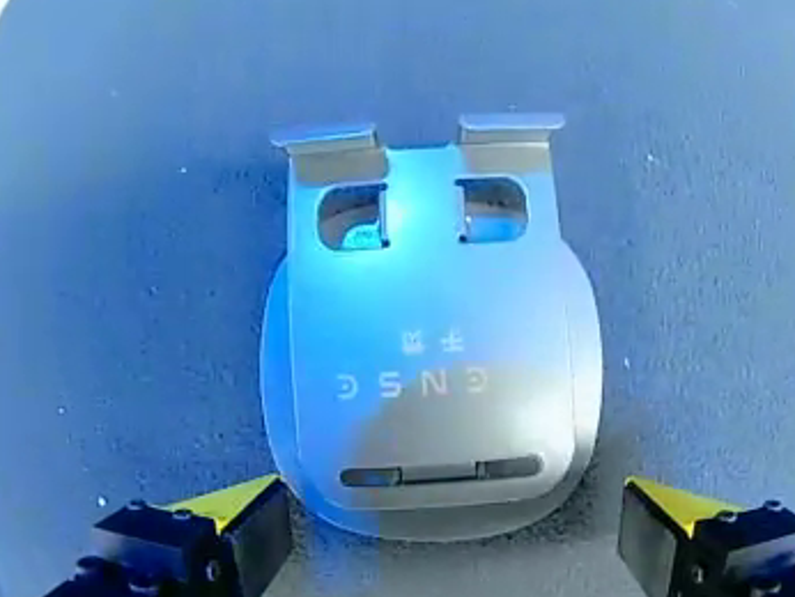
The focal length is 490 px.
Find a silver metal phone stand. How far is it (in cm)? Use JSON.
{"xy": [433, 350], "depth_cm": 9.8}
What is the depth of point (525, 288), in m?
0.10
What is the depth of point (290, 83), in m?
0.12
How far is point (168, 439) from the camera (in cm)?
11.2
